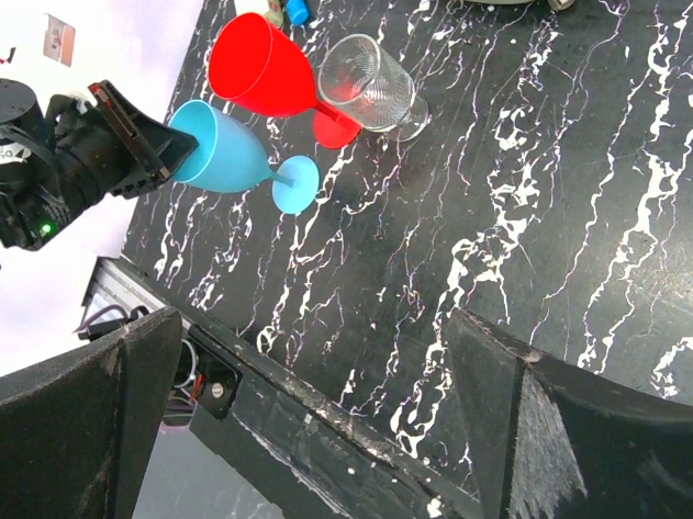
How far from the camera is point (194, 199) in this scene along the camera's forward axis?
70.9 cm

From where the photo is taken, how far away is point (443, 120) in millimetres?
497

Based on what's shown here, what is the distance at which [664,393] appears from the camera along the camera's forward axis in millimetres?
359

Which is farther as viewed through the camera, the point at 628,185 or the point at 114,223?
the point at 114,223

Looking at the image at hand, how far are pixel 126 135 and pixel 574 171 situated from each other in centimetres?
38.8

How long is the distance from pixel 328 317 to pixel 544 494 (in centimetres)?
46.1

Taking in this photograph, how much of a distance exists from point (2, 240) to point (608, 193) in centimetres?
48.3

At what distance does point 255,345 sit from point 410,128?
12.65 inches

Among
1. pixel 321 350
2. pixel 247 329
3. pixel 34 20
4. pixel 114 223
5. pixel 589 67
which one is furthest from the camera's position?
pixel 114 223

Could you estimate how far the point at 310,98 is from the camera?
0.49 m

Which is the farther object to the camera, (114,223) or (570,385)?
(114,223)

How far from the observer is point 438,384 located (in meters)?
0.46

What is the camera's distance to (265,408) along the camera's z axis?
0.58m

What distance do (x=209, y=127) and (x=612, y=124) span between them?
0.37m

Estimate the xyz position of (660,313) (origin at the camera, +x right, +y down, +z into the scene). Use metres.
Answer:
(0.242, 0.042, 0.369)

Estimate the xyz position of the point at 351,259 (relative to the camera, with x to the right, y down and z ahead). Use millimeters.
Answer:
(6, 0, 536)

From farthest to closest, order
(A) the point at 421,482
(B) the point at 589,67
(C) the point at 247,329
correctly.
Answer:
(C) the point at 247,329 → (A) the point at 421,482 → (B) the point at 589,67

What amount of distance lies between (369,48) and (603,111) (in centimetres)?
21.3

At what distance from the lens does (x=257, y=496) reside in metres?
0.56

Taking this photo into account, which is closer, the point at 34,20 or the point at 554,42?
the point at 34,20

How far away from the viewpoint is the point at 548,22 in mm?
451

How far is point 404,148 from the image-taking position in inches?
20.42

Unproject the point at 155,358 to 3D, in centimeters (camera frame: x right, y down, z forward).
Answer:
(-5.2, 2.7, 12.7)
